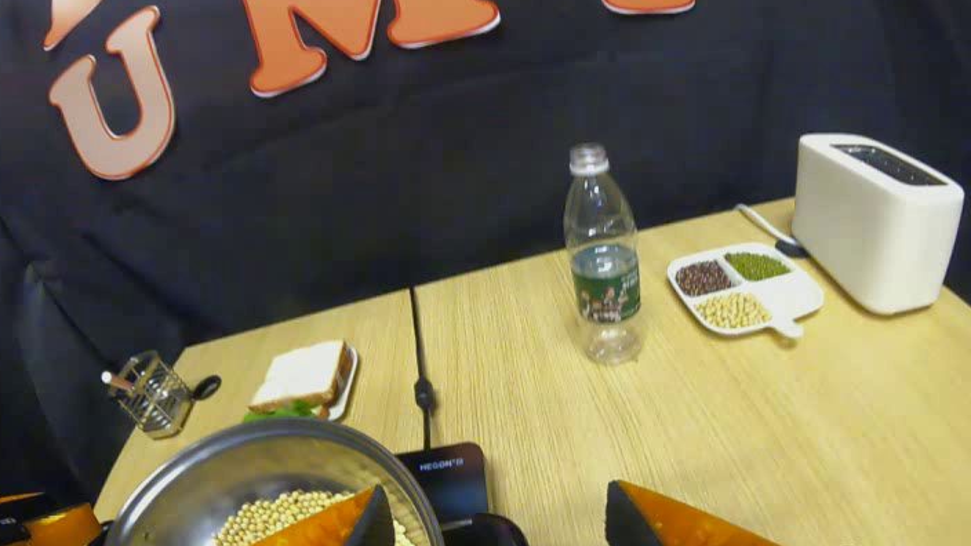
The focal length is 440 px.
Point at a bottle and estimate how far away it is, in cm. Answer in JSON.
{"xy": [600, 219], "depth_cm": 34.3}
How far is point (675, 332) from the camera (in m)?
0.427
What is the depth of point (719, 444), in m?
0.299
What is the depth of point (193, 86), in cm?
46.2
